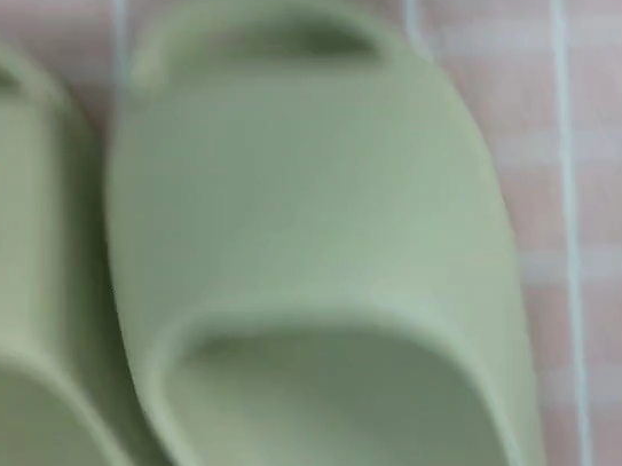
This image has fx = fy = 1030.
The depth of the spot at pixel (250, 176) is 263 millimeters.
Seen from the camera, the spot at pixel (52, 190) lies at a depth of 294 millimeters.
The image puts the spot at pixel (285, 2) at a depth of 317 millimeters.
